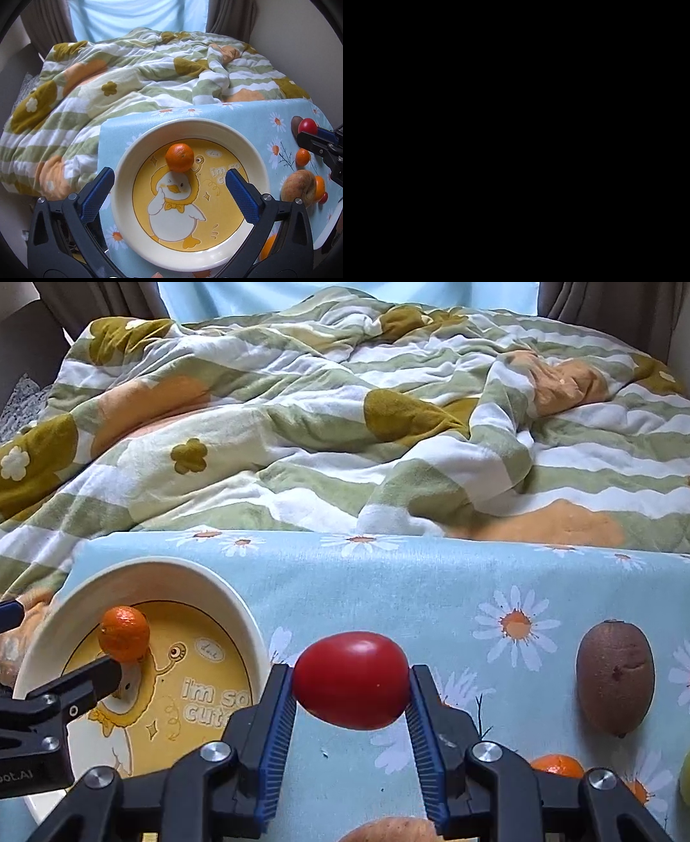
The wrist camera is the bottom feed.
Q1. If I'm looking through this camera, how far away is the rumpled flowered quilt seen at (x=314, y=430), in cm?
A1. Roughly 61.3cm

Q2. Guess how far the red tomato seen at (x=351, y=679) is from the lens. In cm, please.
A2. Roughly 10.5cm

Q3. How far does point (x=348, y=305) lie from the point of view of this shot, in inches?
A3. Roughly 35.5in

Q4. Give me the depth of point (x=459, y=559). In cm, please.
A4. Roughly 25.3cm

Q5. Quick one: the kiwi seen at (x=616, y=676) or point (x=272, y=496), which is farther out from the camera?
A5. Point (x=272, y=496)

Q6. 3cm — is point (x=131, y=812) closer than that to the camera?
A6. No

